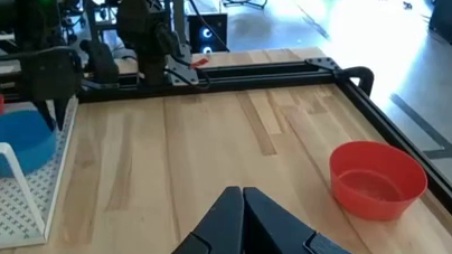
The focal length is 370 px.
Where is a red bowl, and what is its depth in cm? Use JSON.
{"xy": [379, 181], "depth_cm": 51.0}
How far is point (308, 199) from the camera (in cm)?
48.5
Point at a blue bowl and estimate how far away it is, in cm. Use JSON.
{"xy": [19, 129], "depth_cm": 55.5}
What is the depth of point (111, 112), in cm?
65.6
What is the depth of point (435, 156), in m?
1.931
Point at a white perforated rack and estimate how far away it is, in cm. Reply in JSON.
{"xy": [5, 219], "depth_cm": 45.1}
